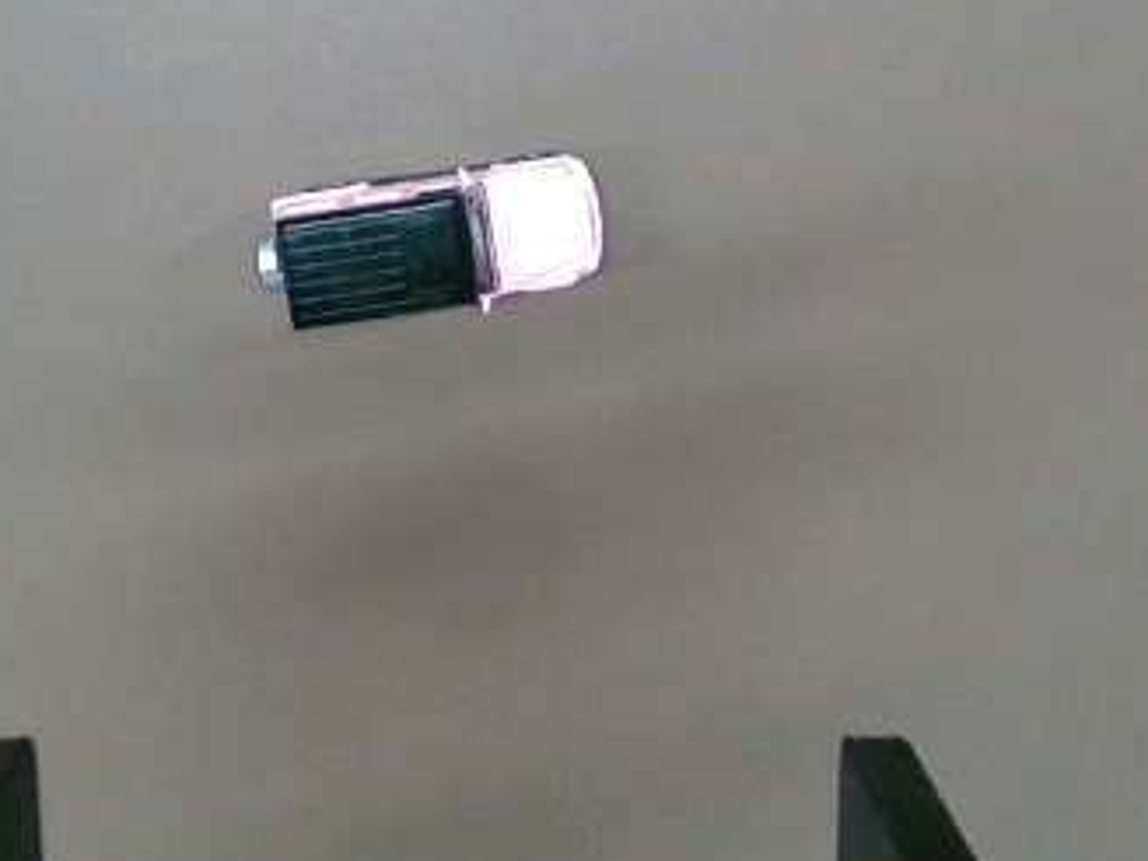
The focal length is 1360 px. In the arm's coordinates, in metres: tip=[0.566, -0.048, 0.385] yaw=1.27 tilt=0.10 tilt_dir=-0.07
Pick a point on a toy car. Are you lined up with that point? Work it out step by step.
Toy car: at (439, 246)
Where the gripper would land: (479, 247)
Error right in the image ~ -0.014 m
Error up in the image ~ 0.002 m
Image right, in the arm's axes = (cos(yaw), sin(yaw)) = (cos(1.27), sin(1.27)) = (0.296, 0.955)
Image up, in the arm's axes = (-sin(yaw), cos(yaw)) = (-0.955, 0.296)
Move = error right * image right + error up * image up = -0.014 * (0.296, 0.955) + 0.002 * (-0.955, 0.296) = (-0.006, -0.013) m
Goal = tip + move = (0.566, -0.048) + (-0.006, -0.013) = (0.560, -0.061) m
Length of the move = sqrt((-0.006)**2 + (-0.013)**2) = 0.014 m
Lined up (within 0.02 m)? 0.014 < 0.02, so yes
